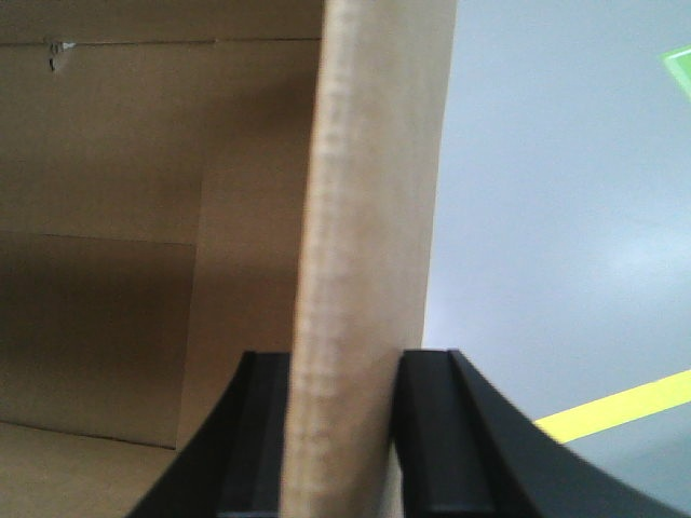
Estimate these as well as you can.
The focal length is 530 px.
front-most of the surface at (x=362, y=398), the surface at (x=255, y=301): surface at (x=362, y=398)
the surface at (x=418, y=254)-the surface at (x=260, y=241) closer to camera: surface at (x=418, y=254)
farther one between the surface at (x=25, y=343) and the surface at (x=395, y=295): surface at (x=25, y=343)
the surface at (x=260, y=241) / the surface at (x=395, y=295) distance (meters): 0.241
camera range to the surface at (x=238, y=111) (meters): 0.339
